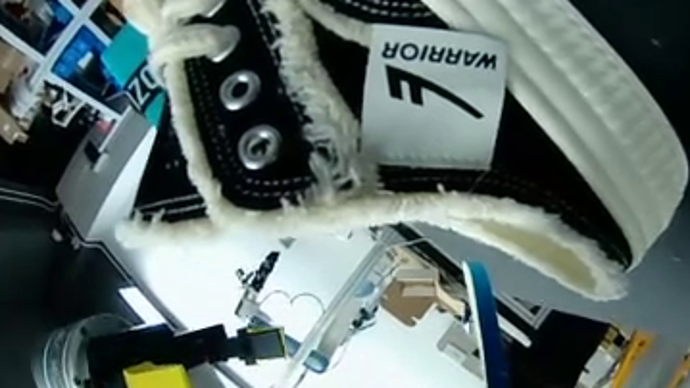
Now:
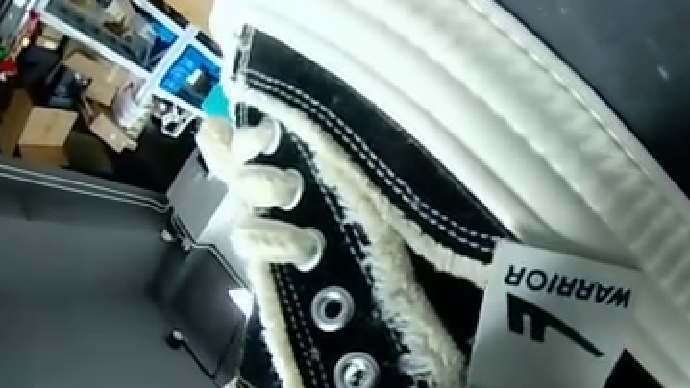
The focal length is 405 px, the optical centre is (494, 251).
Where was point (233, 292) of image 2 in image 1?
[124, 291]
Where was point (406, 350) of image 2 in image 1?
[308, 120]
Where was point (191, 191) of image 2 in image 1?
[79, 184]
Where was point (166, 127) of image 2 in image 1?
[56, 116]
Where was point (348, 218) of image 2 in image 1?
[265, 7]
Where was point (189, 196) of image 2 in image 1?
[77, 191]
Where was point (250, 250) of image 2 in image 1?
[170, 51]
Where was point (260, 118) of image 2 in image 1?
out of view
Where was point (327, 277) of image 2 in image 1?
[237, 63]
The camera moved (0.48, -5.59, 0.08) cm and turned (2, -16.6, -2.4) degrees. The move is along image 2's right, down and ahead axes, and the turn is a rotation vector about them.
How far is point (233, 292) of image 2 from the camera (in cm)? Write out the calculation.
Same point in image 1: (124, 291)
Lens distortion: too large to triangulate
Estimated depth ≈ 318.5 cm
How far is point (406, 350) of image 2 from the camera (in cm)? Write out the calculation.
Same point in image 1: (308, 120)
Lens distortion: too large to triangulate
Estimated depth ≈ 9.5 cm
